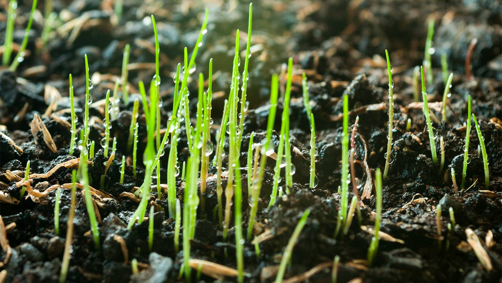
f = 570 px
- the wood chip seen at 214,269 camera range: 0.130 m
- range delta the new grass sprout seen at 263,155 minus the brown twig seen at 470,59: -0.100 m
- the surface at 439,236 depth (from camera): 0.136 m
